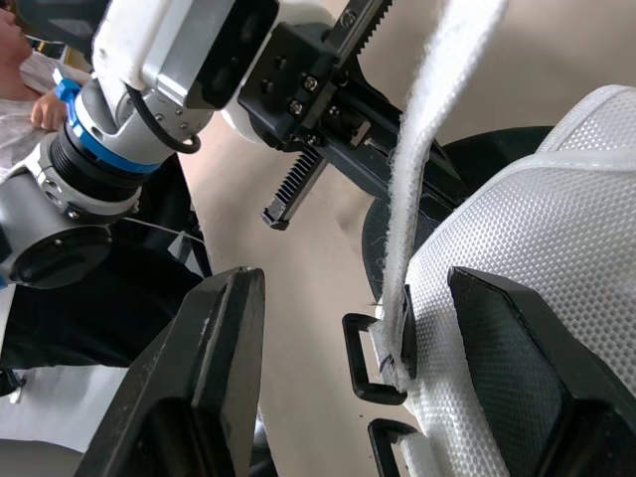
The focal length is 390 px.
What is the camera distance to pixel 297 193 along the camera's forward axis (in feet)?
0.59

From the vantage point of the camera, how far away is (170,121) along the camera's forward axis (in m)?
0.21

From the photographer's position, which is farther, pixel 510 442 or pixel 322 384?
pixel 322 384

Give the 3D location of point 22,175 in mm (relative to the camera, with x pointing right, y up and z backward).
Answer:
(-185, 43, -237)

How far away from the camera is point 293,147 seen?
170 millimetres

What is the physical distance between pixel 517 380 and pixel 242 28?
0.373 ft

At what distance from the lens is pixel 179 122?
0.21 meters

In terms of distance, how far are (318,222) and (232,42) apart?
11.0cm

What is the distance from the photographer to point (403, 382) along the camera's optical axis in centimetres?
9.9

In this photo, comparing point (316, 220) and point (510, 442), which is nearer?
point (510, 442)

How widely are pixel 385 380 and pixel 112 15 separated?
4.85 inches

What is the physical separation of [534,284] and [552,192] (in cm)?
2.6

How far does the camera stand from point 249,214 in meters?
0.25

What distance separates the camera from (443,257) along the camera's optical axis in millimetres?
117

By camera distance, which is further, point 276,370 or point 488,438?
point 276,370

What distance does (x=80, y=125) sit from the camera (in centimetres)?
21.1

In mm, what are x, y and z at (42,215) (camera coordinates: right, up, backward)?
(-172, 18, -237)
